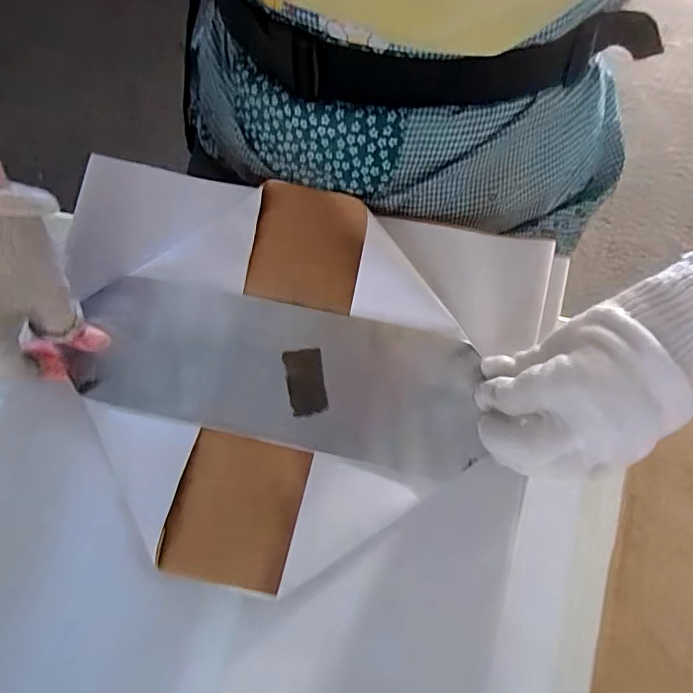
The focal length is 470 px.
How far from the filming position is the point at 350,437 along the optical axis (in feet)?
1.020

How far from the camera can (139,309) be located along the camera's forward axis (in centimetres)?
34.0

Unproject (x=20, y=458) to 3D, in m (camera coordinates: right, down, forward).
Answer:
(-0.223, 0.076, 0.319)

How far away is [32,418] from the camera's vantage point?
312 millimetres

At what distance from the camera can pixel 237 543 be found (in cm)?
29.0

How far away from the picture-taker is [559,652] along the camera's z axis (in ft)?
0.928

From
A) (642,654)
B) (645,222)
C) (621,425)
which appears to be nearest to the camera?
(621,425)

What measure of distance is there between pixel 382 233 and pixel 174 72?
0.400 meters

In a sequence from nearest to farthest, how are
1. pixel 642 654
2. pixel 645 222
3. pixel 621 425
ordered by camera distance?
pixel 621 425 → pixel 642 654 → pixel 645 222

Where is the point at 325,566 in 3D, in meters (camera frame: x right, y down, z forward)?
(-0.013, 0.137, 0.291)

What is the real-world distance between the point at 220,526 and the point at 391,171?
0.255 metres

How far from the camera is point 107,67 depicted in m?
0.477

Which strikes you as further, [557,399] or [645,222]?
[645,222]

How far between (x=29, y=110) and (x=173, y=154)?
0.169 metres

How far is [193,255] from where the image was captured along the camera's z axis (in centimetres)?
34.5

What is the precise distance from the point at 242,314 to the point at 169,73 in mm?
381

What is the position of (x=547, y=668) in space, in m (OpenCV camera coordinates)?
(0.121, 0.193, 0.280)

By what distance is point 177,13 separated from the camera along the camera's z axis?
53.7cm

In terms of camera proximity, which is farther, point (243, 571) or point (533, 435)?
point (243, 571)

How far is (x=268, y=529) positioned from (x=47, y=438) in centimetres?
16.7

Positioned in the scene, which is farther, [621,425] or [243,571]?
[243,571]

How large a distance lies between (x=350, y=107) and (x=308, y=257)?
0.327 feet

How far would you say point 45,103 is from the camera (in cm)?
41.4
